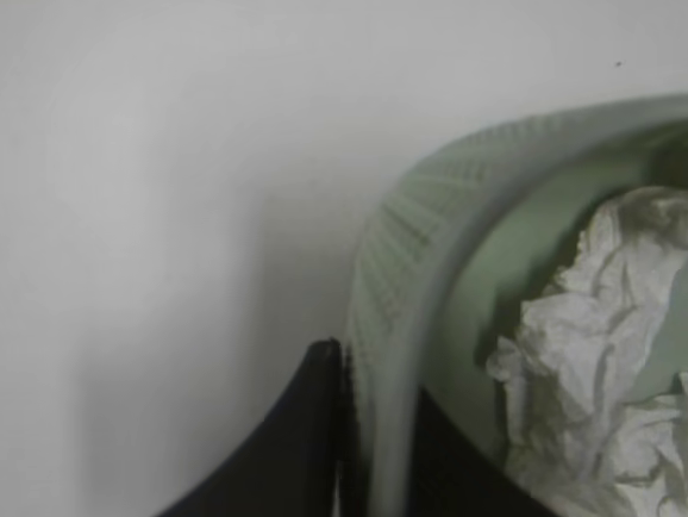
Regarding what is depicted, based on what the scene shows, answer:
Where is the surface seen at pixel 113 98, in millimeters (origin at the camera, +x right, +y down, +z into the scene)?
(-64, -44, 161)

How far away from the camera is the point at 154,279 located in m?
0.169

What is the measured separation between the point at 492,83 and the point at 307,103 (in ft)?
0.191

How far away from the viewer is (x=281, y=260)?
0.571ft

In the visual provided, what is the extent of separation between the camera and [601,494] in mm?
164

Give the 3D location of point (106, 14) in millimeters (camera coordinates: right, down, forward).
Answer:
(-65, -67, 159)

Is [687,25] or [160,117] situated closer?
[160,117]

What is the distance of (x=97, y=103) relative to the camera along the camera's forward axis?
0.161 metres

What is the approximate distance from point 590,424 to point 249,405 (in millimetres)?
97

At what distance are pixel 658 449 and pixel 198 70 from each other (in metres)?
0.168

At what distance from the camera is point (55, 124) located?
0.160m

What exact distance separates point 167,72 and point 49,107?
33mm

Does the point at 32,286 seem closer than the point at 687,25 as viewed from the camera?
Yes

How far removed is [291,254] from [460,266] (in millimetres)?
50

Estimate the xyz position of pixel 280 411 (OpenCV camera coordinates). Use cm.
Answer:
(-1.0, 2.3, 9.1)

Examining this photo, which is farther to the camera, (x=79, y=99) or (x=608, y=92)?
(x=608, y=92)

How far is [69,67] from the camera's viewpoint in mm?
159

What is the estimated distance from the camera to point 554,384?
164 millimetres

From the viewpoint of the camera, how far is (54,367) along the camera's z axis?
16.7 centimetres

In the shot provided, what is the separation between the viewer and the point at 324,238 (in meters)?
0.176

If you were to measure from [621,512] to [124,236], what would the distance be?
15.7 centimetres
